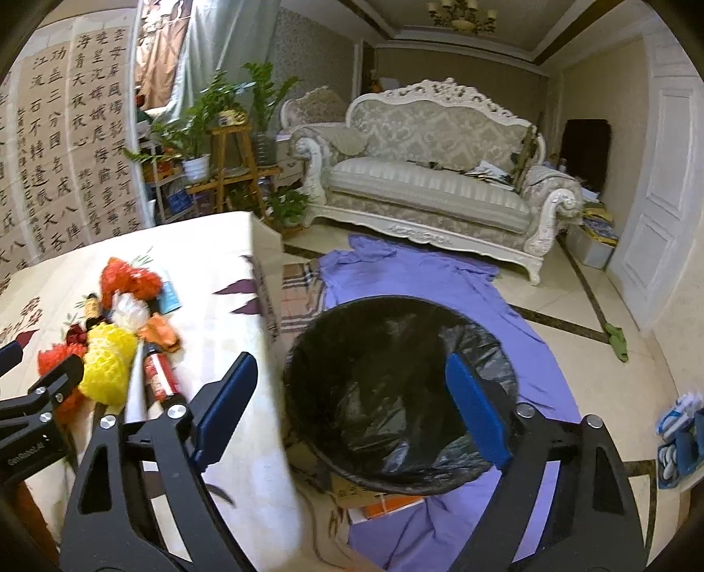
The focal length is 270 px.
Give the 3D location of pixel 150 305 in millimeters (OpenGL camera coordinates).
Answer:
(-225, -24, -239)

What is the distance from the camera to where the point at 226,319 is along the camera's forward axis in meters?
0.24

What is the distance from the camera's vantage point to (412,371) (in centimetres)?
40.1

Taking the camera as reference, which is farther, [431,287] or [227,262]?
[431,287]

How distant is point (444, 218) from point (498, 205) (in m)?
0.34

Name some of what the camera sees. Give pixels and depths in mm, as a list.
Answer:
- sofa [430, 176]: 1453 mm
- cloth [439, 282]: 1397 mm
- bin [395, 396]: 403 mm

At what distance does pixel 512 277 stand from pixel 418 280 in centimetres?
66.5

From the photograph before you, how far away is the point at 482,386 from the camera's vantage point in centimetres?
8.0

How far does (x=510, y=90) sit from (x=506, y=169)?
3.69 meters

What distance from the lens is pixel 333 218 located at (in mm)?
1780

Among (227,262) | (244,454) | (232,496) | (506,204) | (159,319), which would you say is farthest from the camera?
(506,204)

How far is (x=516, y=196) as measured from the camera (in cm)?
132.9

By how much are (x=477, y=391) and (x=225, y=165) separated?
1.54 meters

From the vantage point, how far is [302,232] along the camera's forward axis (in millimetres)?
1817

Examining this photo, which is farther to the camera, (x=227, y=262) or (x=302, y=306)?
(x=302, y=306)

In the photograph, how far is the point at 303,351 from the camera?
322 mm

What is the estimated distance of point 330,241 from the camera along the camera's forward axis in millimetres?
1737

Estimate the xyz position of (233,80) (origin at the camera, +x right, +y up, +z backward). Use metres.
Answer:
(-0.642, 1.099, -1.050)
